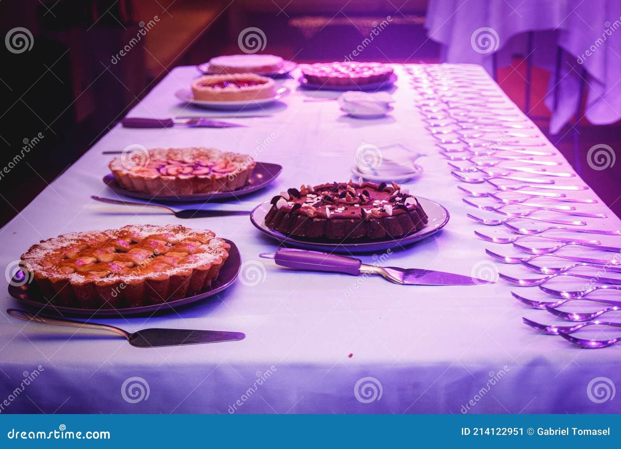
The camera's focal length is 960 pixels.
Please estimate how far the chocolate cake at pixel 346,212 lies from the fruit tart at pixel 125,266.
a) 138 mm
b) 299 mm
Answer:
b)
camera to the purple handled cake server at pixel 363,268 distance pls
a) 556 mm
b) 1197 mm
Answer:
b)
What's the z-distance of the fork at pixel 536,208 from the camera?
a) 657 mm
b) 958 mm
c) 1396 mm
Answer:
c)
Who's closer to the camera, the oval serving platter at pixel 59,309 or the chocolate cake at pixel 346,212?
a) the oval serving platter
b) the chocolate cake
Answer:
a)
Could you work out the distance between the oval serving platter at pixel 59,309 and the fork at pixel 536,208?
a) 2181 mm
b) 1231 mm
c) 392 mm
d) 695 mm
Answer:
d)
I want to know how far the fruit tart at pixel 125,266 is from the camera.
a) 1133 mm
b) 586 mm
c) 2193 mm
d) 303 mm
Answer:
a)
